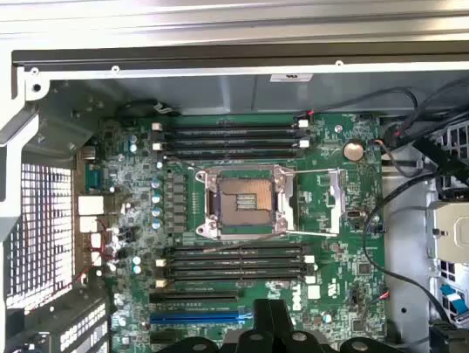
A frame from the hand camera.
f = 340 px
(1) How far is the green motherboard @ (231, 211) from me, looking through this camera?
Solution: I'd say 14.0 inches.
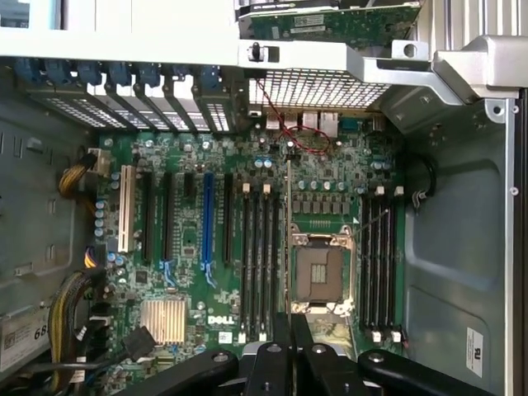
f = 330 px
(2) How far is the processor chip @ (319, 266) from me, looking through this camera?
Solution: I'd say 13.3 inches.
